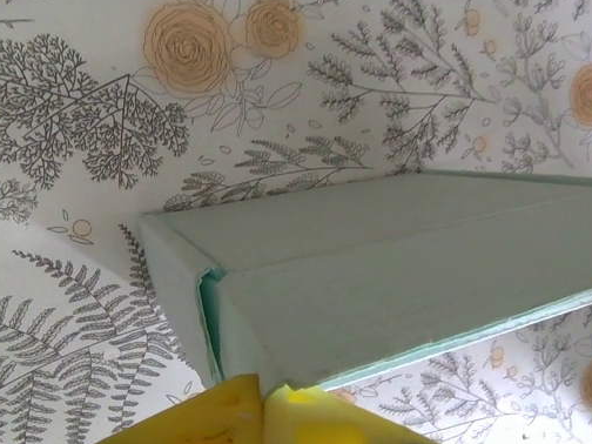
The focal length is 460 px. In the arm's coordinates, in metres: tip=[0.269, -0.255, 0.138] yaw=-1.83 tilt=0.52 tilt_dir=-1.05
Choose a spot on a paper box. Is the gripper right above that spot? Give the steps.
Paper box: pixel (334, 286)
Where the gripper would land: (219, 349)
Gap right in the picture ≈ 0.026 m
Gap up in the picture ≈ 0.018 m
Picture right, in the arm's axes = (cos(yaw), sin(yaw)) = (cos(-1.83), sin(-1.83)) = (-0.256, -0.967)
Picture up, in the arm's axes = (-sin(yaw), cos(yaw)) = (0.967, -0.256)
Move = gap right × picture right + gap up × picture up = 0.026 × (-0.256, -0.967) + 0.018 × (0.967, -0.256) = (0.011, -0.030) m
Target = tip + move = (0.269, -0.255) + (0.011, -0.030) = (0.280, -0.285) m
Distance to move = √(0.011² + (-0.030)²) = 0.032 m
Lined up (within 0.02 m)? 0.032 ≥ 0.02, so no
